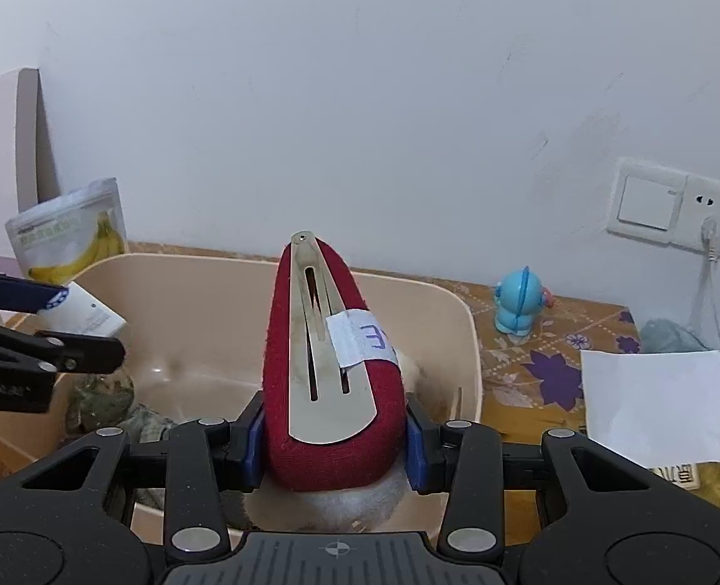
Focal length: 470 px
<question>How far is the surface at (x=715, y=220) away from the surface at (x=535, y=175) in millimetres? No need to be exact. Digits only.</question>
<answer>238</answer>
<question>I want to know how far the surface at (x=715, y=220) is from the camera. I need it in millimetres. No need to be exact. Digits only.</question>
<answer>432</answer>
<question>Hey, which is nearer the camera, the surface at (x=535, y=175) or the surface at (x=233, y=465)?</question>
<answer>surface at (x=233, y=465)</answer>
<question>Checking: how far is the surface at (x=297, y=13) from my camera right now in millimetres? No need to be exact. Digits only.</question>
<answer>441</answer>
<question>depth from camera for the surface at (x=246, y=213)
I need it in millimetres. No need to be exact. Digits only.</question>
<answer>583</answer>
<question>Report the point-to-point distance between the surface at (x=365, y=229) and the surface at (x=297, y=13). I need it in millimetres. No need to be exact. Digits only.</question>
<answer>267</answer>
<question>depth from camera for the surface at (x=365, y=229)
I need it in millimetres. No need to be exact. Digits only.</question>
<answer>558</answer>
